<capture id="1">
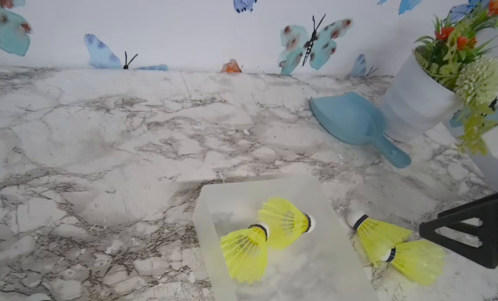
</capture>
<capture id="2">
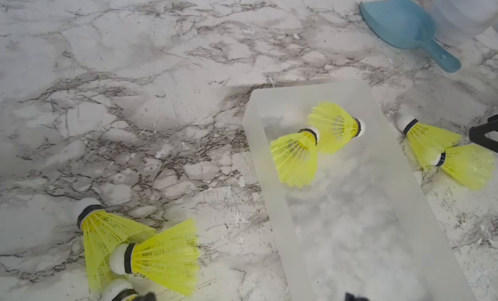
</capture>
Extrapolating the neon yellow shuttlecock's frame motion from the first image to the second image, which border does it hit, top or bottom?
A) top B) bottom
A
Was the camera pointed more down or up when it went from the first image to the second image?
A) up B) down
B
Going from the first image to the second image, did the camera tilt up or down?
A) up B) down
B
